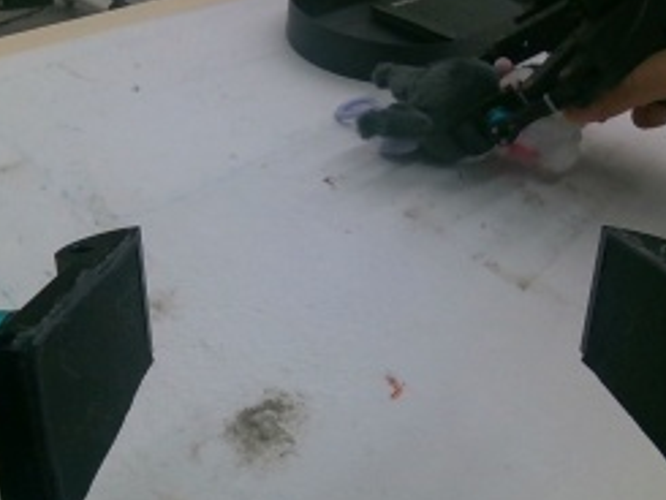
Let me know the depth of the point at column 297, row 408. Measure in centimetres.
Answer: 23
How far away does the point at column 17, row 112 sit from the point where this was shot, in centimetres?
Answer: 36
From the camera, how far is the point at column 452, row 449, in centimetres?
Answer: 22
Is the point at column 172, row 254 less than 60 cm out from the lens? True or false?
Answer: True.
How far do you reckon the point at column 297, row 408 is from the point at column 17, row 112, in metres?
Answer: 0.27
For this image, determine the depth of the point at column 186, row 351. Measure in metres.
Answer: 0.24
